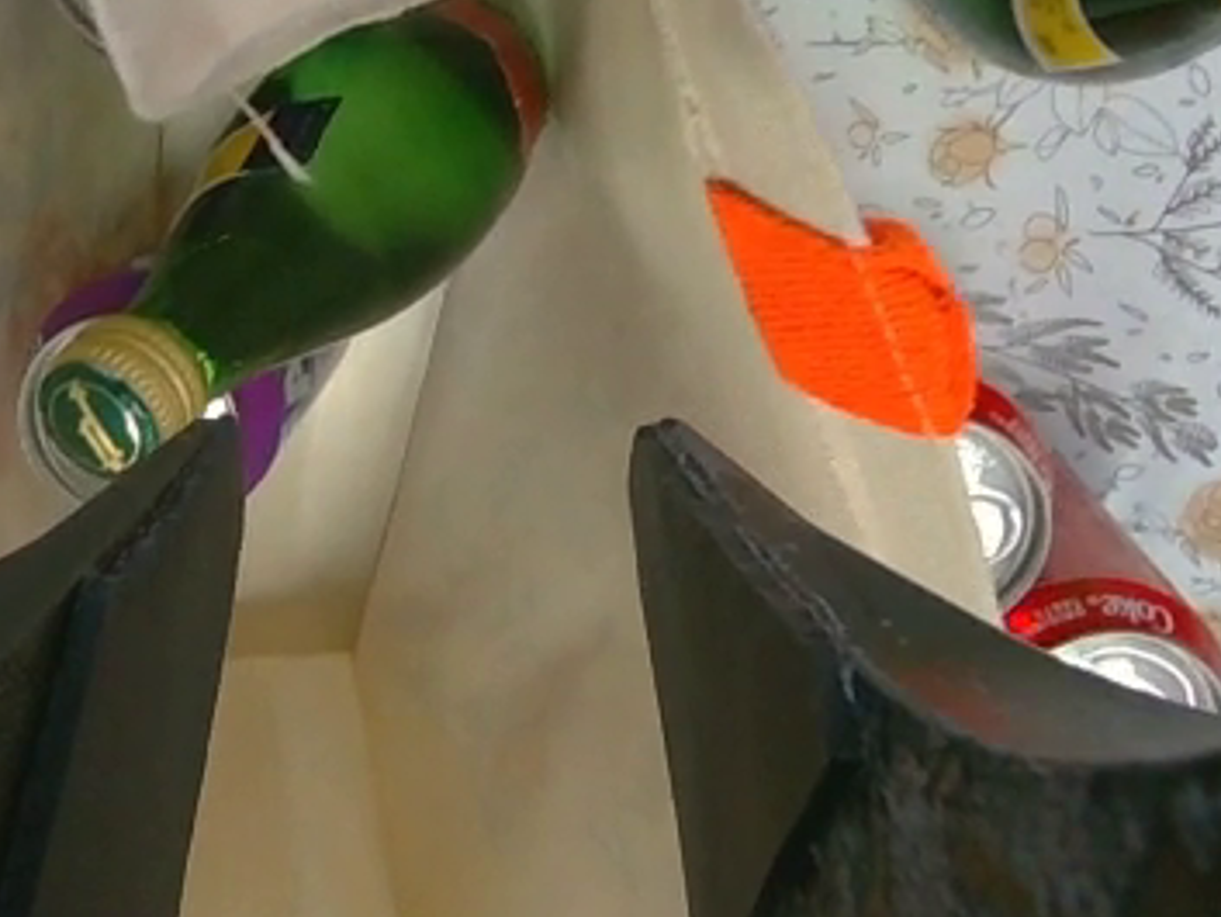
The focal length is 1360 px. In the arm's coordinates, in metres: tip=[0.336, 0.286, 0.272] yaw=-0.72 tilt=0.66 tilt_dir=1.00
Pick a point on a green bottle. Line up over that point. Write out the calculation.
Green bottle: pixel (323, 195)
Going straight down, the gripper lands at: (533, 156)
Gap right in the image ≈ -0.042 m
Gap up in the image ≈ 0.001 m
Image right, in the arm's axes = (cos(yaw), sin(yaw)) = (cos(-0.72), sin(-0.72)) = (0.752, -0.659)
Image up, in the arm's axes = (-sin(yaw), cos(yaw)) = (0.659, 0.752)
Move = gap right × image right + gap up × image up = -0.042 × (0.752, -0.659) + 0.001 × (0.659, 0.752) = (-0.031, 0.028) m
Goal = tip + move = (0.336, 0.286) + (-0.031, 0.028) = (0.305, 0.314) m
Length of the move = √((-0.031)² + 0.028²) = 0.042 m
Already lined up (within 0.02 m)? 0.042 ≥ 0.02, so no
